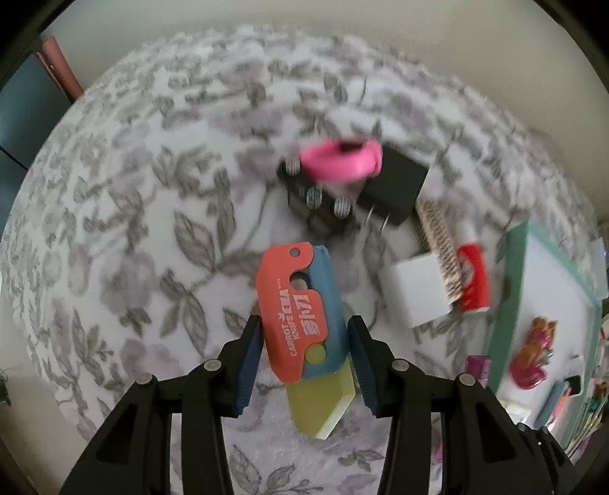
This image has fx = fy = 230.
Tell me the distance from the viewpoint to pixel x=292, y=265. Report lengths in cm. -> That's 11.5 centimetres.
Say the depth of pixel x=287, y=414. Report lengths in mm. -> I'd estimate 138 millimetres.
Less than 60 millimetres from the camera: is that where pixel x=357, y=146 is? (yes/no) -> no
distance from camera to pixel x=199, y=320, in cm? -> I'd estimate 15.2 centimetres.
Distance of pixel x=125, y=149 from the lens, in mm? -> Around 190 millimetres.
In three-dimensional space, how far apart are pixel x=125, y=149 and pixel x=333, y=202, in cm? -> ~25.0 centimetres
